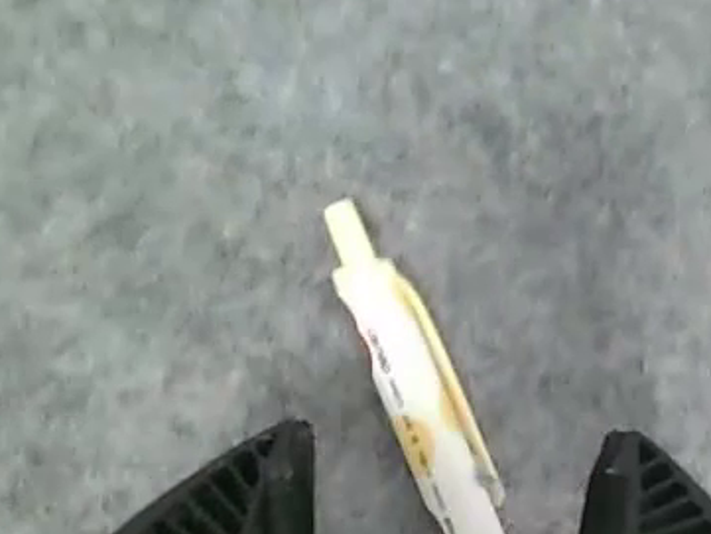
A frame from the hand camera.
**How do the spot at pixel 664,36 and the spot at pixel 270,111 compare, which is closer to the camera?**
The spot at pixel 270,111

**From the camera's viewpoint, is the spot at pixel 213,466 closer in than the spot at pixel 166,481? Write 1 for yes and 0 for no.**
1

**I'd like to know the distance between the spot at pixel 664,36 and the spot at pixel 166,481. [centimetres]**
13.5 cm

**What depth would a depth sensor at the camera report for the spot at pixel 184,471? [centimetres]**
14.4 cm

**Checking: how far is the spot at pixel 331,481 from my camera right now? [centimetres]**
15.2 cm

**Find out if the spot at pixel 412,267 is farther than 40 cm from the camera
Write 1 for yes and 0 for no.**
0

